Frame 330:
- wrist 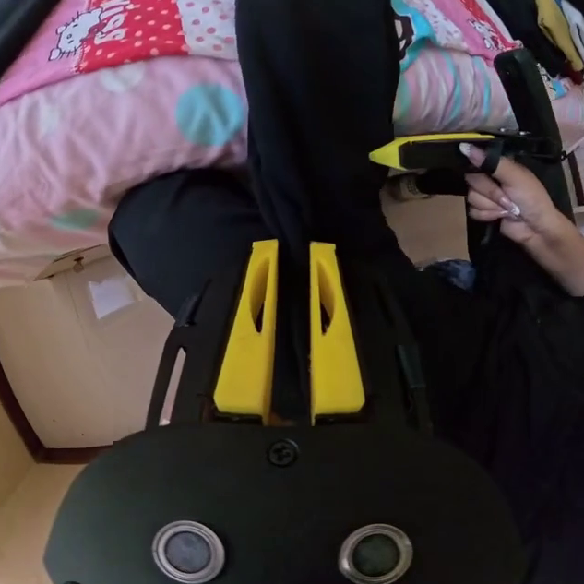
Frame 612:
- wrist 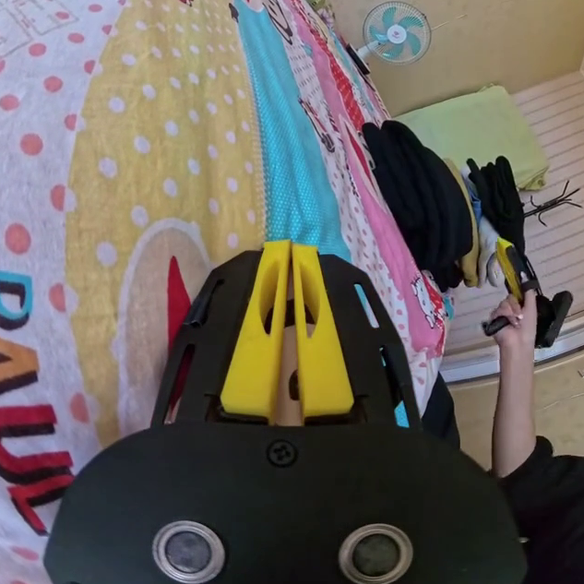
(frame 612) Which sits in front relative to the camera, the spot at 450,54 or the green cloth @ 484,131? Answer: the spot at 450,54
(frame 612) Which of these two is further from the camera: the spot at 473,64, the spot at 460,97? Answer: the spot at 460,97
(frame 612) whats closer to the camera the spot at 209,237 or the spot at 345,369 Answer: the spot at 345,369
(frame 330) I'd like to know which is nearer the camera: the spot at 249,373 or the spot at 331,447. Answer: the spot at 331,447
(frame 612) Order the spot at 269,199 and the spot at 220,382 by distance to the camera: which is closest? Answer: the spot at 220,382
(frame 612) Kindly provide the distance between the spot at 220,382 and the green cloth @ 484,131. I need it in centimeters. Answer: 219.6 cm
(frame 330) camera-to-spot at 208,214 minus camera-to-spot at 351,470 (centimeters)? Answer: 16.1 cm
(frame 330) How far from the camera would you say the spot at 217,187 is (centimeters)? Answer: 22.7 cm
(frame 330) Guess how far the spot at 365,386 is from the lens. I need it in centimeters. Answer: 7.0 cm
